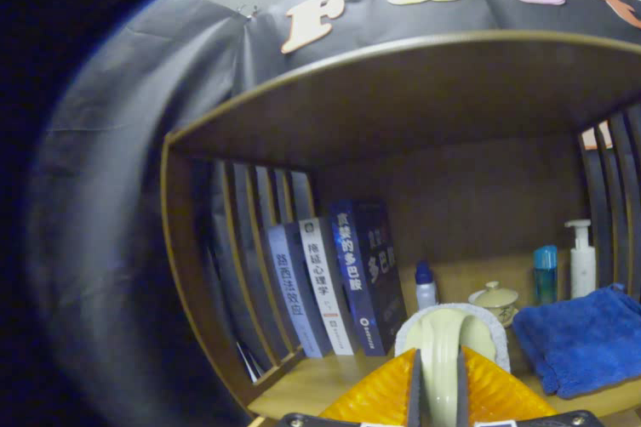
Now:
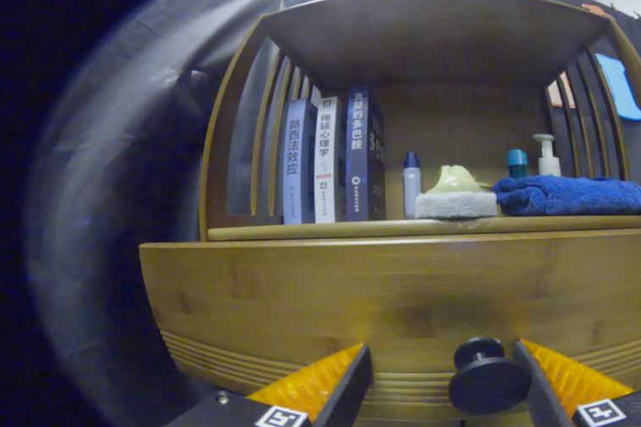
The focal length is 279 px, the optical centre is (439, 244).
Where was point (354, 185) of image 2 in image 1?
[364, 325]
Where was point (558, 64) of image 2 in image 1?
[599, 115]
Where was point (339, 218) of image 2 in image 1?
[357, 351]
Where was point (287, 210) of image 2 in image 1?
[305, 346]
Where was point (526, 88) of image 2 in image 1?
[555, 138]
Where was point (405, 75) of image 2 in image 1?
[397, 147]
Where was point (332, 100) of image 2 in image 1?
[314, 224]
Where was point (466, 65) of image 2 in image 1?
[475, 128]
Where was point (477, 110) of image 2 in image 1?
[498, 180]
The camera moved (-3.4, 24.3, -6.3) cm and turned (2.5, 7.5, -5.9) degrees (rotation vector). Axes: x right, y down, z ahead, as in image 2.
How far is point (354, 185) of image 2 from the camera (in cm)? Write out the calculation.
Match in image 1: (364, 325)
Lens distortion: too large to triangulate
Depth ≈ 41.0 cm
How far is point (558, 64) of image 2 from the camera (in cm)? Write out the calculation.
Match in image 1: (599, 115)
Lens distortion: too large to triangulate
Depth ≈ 41.1 cm
